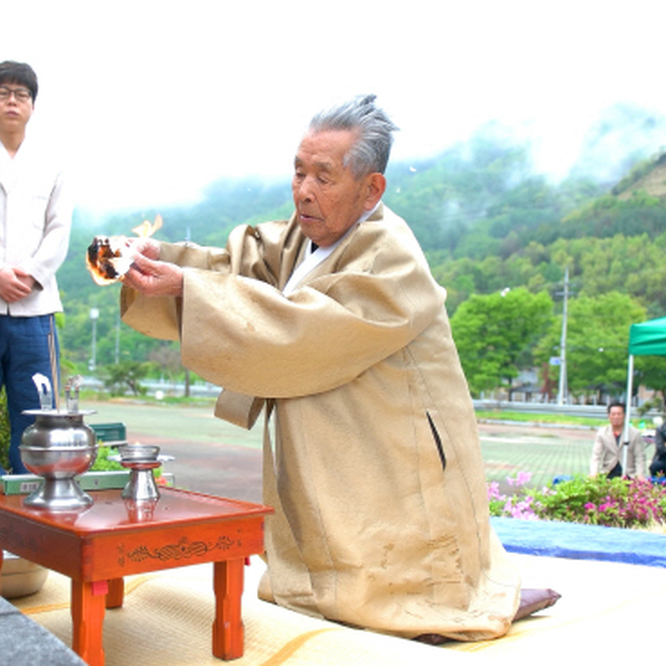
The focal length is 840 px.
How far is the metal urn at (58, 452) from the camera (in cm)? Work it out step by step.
Endpoints: (72, 377), (82, 508)
Actual span ≈ 34.3 cm
Span in the image = √((82 - 72)² + (508 - 377)²) = 131 px
Distance = focal length × actual span / span in the image = 840 × 34.3 / 131 = 219.9 cm
